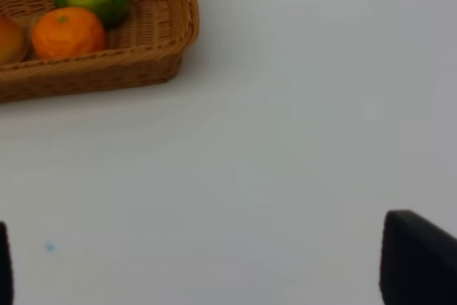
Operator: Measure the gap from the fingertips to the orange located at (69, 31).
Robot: From the fingertips, the distance to the orange located at (69, 31) comes to 0.429m.
